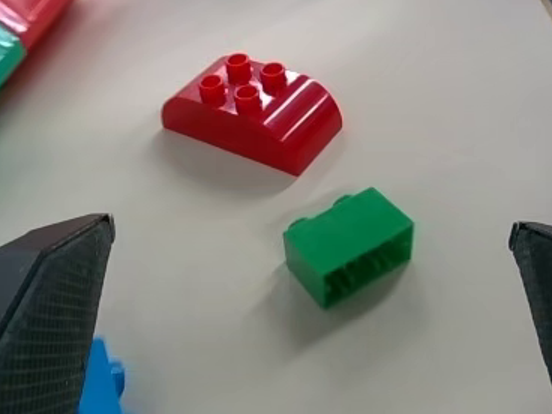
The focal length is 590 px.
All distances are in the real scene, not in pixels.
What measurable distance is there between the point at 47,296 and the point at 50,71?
231 millimetres

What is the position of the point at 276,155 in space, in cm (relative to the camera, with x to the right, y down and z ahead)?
(0.0, -1.8, 20.4)

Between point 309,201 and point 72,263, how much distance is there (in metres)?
0.116

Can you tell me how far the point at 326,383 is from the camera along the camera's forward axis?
144 millimetres

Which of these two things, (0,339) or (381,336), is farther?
(381,336)

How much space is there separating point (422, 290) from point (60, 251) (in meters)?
0.107

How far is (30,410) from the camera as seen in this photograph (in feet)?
0.220

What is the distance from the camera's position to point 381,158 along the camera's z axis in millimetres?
202

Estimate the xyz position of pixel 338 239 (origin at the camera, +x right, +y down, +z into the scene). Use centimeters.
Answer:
(1.7, 0.9, 16.5)

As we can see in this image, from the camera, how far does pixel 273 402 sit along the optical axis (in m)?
0.142

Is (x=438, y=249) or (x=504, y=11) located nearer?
(x=438, y=249)

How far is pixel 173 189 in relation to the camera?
0.206m

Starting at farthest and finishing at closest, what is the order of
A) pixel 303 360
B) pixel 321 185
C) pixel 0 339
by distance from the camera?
pixel 321 185
pixel 303 360
pixel 0 339

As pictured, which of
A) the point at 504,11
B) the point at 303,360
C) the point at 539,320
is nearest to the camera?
the point at 539,320

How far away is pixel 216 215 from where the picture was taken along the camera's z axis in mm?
194

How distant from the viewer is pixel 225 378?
5.85 inches

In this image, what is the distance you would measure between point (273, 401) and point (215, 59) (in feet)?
0.558

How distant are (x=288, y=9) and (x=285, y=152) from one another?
11.9cm

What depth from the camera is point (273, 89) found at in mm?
215

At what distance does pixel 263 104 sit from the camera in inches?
8.30

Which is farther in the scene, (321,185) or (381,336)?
(321,185)

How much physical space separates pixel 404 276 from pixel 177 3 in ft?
0.703

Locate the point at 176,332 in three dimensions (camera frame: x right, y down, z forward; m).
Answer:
(-0.027, 0.034, 0.161)
